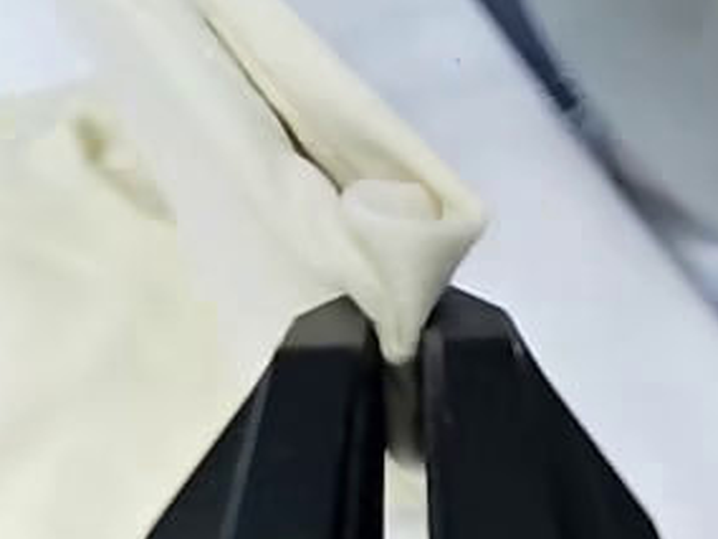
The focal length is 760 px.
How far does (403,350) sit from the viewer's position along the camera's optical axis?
0.263ft

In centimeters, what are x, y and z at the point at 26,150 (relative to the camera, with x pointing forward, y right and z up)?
(29.5, -11.7, 4.2)

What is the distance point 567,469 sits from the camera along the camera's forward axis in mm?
61

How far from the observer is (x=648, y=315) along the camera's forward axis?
0.753 ft

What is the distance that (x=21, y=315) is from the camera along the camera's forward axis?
10.15 inches

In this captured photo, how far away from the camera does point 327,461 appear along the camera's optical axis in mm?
64

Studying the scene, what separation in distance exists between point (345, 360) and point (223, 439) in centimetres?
1.3

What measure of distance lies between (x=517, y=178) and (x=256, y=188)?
0.176 metres

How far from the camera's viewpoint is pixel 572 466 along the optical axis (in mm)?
62

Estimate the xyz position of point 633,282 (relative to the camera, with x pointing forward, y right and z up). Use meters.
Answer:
(0.237, 0.088, -0.004)

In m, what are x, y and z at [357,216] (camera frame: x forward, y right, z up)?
(0.087, 0.000, 0.006)

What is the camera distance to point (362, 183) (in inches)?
3.81

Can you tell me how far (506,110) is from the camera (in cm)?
28.7

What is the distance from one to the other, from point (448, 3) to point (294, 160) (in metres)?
0.248

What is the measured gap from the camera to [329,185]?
9.9 centimetres
